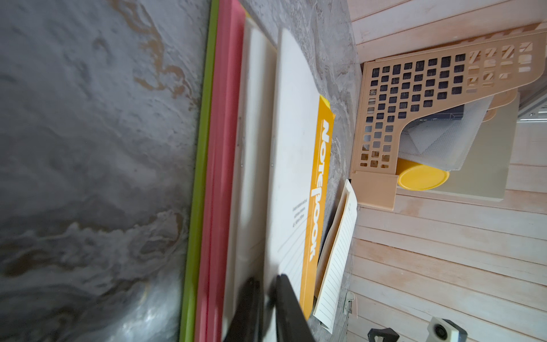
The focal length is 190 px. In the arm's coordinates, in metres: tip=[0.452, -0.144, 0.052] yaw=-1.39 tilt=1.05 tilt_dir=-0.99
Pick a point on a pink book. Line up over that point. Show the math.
Pink book: at (228, 48)
Spot straight below the gripper: (218, 262)
Offset right in the image ≈ -0.009 m, after correcting for the viewing angle (in raw pixels, the point is right of the landing spot)
Offset up in the image ≈ 0.102 m
Image right, in the arm's axes = (cos(yaw), sin(yaw)) = (cos(-1.39), sin(-1.39)) = (0.180, -0.984)
Image up, in the arm's axes = (-sin(yaw), cos(yaw)) = (0.984, 0.180)
Move = offset right × image right + offset up × image up = -0.009 × (0.180, -0.984) + 0.102 × (0.984, 0.180) = (0.099, 0.027) m
Goal = tip + move = (0.452, -0.144) + (0.099, 0.027) = (0.551, -0.117) m
Length of the move = √(0.099² + 0.027²) = 0.103 m
Lined up to begin with (within 0.02 m)? 0.103 ≥ 0.02, so no
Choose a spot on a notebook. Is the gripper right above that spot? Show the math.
Notebook: at (335, 252)
Spot straight below the gripper: (218, 262)
Offset right in the image ≈ 0.235 m
Offset up in the image ≈ -0.096 m, after correcting for the viewing angle (in raw pixels, the point is above the landing spot)
Image right, in the arm's axes = (cos(yaw), sin(yaw)) = (cos(-1.39), sin(-1.39)) = (0.180, -0.984)
Image up, in the arm's axes = (-sin(yaw), cos(yaw)) = (0.984, 0.180)
Move = offset right × image right + offset up × image up = 0.235 × (0.180, -0.984) + (-0.096) × (0.984, 0.180) = (-0.052, -0.249) m
Goal = tip + move = (0.452, -0.144) + (-0.052, -0.249) = (0.400, -0.393) m
Length of the move = √((-0.052)² + (-0.249)²) = 0.254 m
Lined up (within 0.02 m)? 0.254 ≥ 0.02, so no
